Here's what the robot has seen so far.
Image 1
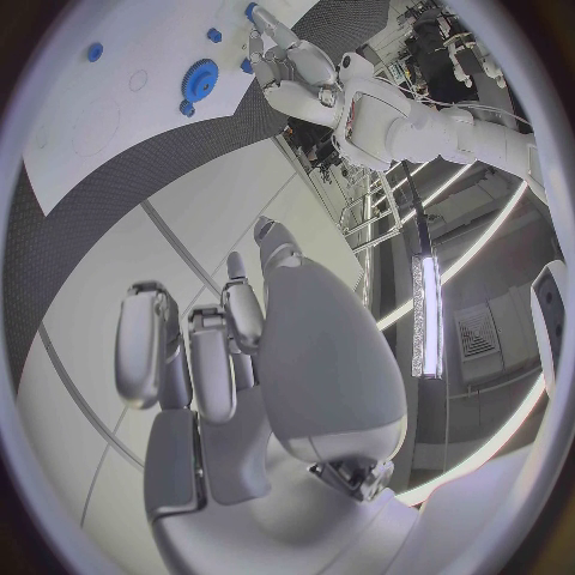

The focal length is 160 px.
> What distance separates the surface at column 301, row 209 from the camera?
Approximately 4.1 ft.
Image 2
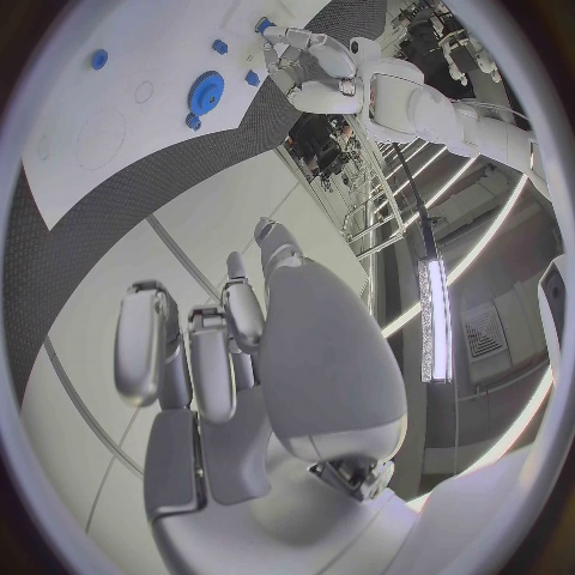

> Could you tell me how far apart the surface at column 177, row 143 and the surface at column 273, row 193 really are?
Approximately 3.4 ft.
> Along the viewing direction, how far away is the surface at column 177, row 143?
Approximately 0.7 ft.
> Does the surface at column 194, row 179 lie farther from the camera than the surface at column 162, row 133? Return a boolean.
True
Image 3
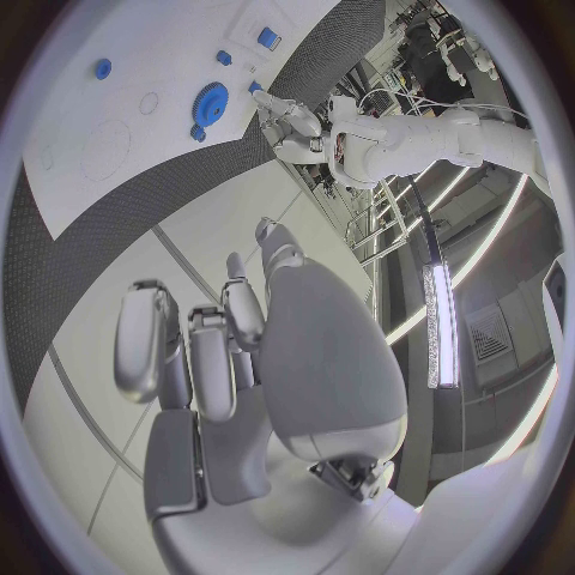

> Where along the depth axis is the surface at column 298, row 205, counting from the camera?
Approximately 4.1 ft.
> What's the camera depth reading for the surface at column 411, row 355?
Approximately 5.9 ft.
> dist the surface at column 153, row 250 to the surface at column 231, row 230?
Approximately 1.6 ft.
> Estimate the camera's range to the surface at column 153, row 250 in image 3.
Approximately 2.1 ft.
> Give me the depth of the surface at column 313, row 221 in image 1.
Approximately 4.2 ft.
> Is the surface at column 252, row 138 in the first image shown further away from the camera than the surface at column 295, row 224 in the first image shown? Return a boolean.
False
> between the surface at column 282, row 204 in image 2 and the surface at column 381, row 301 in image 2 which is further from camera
The surface at column 381, row 301 in image 2.
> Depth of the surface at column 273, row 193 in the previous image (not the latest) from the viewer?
Approximately 3.9 ft.
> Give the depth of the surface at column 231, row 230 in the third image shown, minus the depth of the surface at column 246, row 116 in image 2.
2.2 ft.
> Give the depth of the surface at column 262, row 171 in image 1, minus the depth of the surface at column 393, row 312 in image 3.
-3.6 ft.
